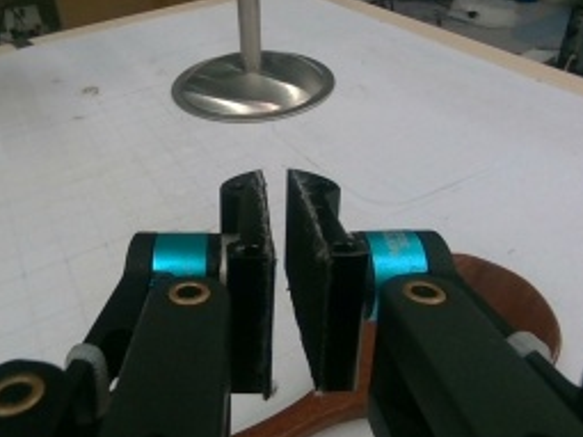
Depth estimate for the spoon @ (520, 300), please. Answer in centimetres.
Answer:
23.4cm
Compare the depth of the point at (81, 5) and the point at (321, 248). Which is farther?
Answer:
The point at (81, 5)
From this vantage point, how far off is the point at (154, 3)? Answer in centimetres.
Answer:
184.3cm
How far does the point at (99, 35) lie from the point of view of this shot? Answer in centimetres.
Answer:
57.5cm
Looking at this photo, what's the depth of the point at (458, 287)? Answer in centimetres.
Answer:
6.9cm
